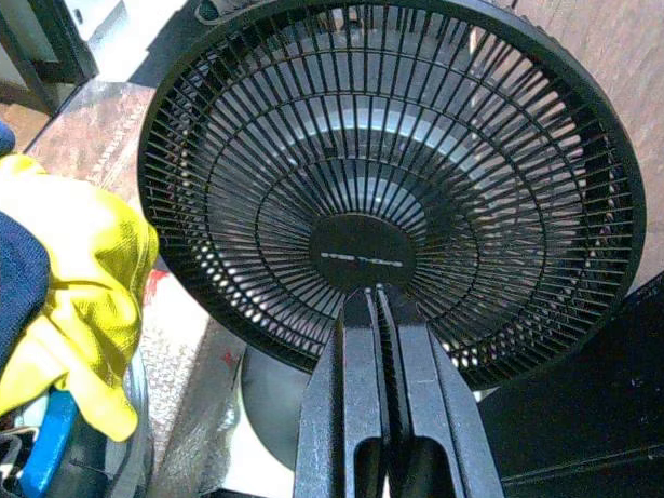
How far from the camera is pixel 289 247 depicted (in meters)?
0.295

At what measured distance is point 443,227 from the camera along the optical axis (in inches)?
10.41

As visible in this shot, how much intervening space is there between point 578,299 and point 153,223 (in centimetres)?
28.7

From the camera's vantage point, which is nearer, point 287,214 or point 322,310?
point 287,214

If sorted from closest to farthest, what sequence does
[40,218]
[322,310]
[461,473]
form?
1. [461,473]
2. [40,218]
3. [322,310]

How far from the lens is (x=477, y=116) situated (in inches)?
8.85

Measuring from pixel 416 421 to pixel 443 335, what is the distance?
0.251 meters

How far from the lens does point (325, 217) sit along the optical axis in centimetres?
27.3

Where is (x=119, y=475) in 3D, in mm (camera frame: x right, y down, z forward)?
(-115, 123, 238)

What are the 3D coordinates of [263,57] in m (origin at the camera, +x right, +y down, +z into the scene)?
(-0.036, -0.101, 0.230)

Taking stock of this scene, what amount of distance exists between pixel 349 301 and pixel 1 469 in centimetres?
17.1

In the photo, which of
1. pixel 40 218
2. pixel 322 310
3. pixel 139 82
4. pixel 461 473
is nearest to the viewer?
pixel 461 473

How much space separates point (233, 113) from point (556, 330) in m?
0.263

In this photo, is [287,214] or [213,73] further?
[287,214]

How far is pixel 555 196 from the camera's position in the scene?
23.3 centimetres

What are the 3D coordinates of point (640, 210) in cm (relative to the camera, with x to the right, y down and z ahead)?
(15.3, -1.9, 21.6)

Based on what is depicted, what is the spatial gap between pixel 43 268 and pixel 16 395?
0.056 meters

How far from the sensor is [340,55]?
230 mm

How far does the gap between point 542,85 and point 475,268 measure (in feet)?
0.359

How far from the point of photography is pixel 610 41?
0.445 m

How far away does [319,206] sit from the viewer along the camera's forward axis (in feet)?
0.881

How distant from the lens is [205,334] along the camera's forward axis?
1.832ft
